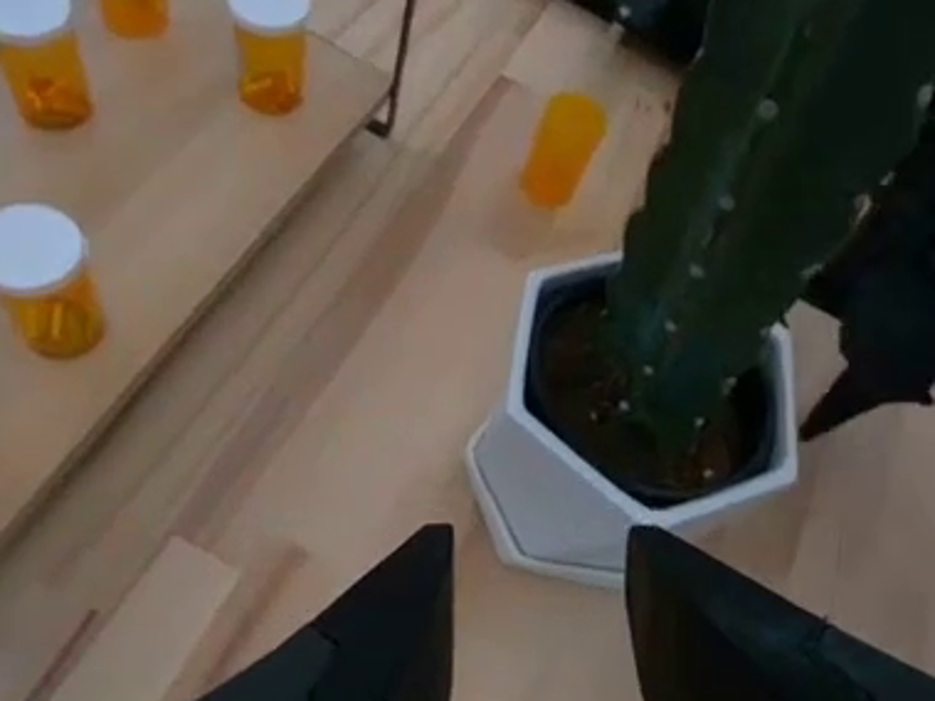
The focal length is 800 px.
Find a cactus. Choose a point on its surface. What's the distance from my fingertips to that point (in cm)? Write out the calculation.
Where the fingertips would meet: at (553, 569), depth ~ 11.0 cm
Cactus: at (827, 48), depth ~ 19.3 cm
Forward = object depth - fingertip depth = 19.3 - 11.0 = 8.3 cm
Right of the fingertips ~ 7.5 cm
Down from the fingertips ~ -11.2 cm
Total distance = sqrt(forward**2 + right**2 + down**2) = sqrt(8.3**2 + 7.5**2 + (-11.2)**2) = 15.8 cm
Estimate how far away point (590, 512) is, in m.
0.341
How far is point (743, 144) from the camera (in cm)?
22.3
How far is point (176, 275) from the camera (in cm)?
42.9
